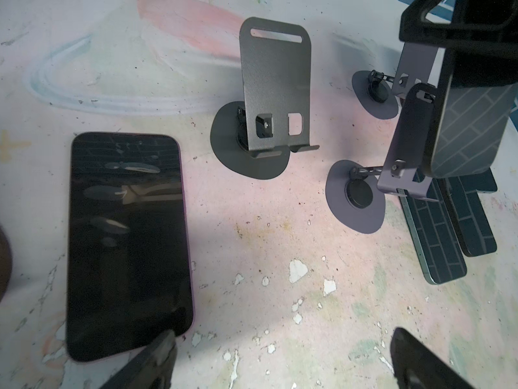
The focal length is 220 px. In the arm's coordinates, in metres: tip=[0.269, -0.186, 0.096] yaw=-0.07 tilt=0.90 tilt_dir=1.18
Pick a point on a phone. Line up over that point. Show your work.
Phone: at (467, 135)
Going straight down, the gripper lands at: (237, 323)
Offset right in the picture ≈ 0.094 m
Offset up in the picture ≈ 0.095 m
Picture right, in the arm's axes = (cos(yaw), sin(yaw)) = (cos(-0.07), sin(-0.07)) = (0.998, -0.070)
Picture up, in the arm's axes = (-sin(yaw), cos(yaw)) = (0.070, 0.998)
Move = offset right * picture right + offset up * picture up = 0.094 * (0.998, -0.070) + 0.095 * (0.070, 0.998) = (0.100, 0.088) m
New position = tip + move = (0.269, -0.186) + (0.100, 0.088) = (0.369, -0.098) m
Distance to move = sqrt(0.100^2 + 0.088^2) = 0.133 m
Lined up before the move (within 0.02 m)? 0.133 >= 0.02, so no
